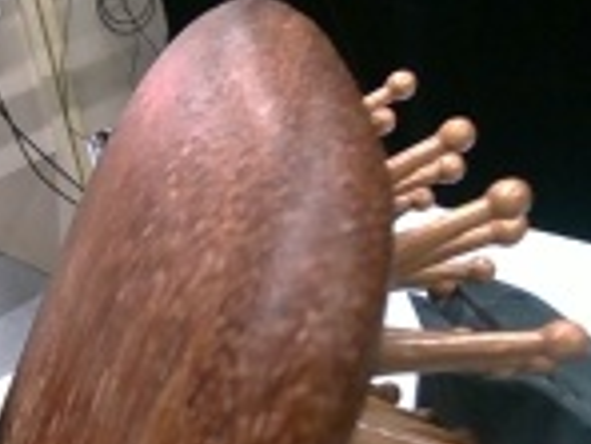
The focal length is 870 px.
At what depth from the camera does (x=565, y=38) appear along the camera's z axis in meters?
1.27

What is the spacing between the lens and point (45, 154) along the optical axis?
1.50m

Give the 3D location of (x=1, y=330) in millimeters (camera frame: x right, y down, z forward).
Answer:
(-566, 208, 1603)

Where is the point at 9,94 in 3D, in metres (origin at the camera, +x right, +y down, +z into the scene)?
(-0.479, -0.218, 1.414)

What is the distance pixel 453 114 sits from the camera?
4.738ft

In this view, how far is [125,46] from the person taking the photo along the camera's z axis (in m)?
1.57

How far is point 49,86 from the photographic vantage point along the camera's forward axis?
1.47 metres

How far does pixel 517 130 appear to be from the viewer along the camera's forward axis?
1384mm

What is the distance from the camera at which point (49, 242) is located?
1720 mm

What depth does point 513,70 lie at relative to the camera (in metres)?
1.34

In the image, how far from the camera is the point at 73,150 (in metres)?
1.54
